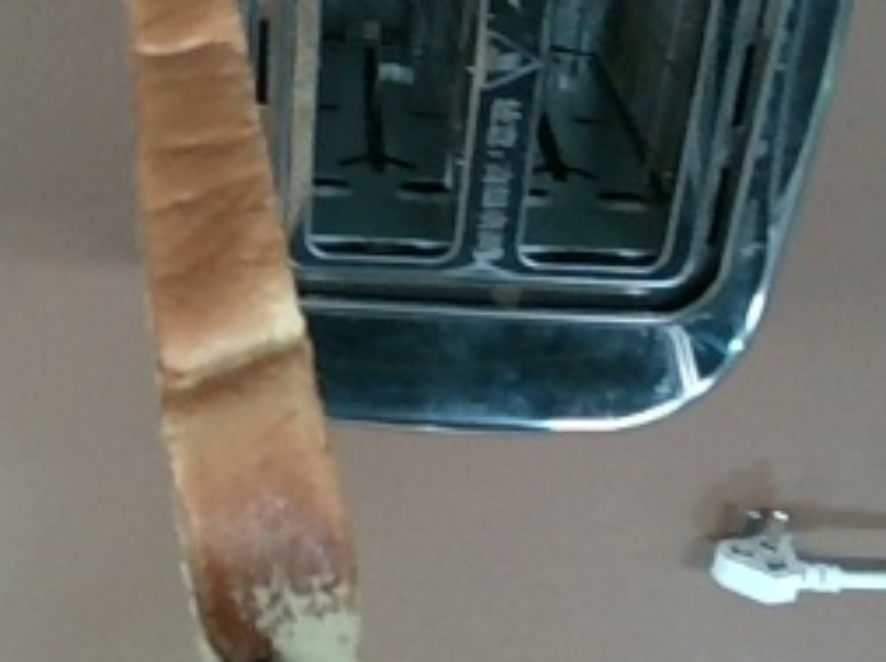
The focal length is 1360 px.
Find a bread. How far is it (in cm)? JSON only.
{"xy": [267, 548], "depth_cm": 15.1}
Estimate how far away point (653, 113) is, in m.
0.34
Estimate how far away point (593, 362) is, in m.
0.34
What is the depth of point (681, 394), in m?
0.35
